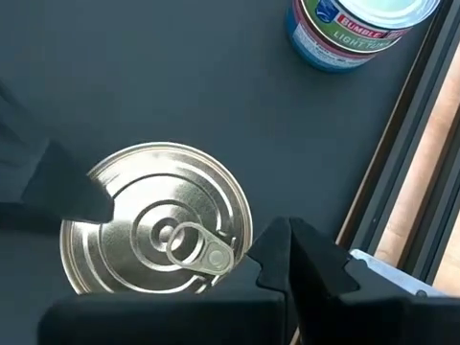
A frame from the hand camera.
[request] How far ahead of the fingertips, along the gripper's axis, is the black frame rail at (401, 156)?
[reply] 13.2 cm
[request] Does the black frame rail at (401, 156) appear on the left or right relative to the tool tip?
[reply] Right
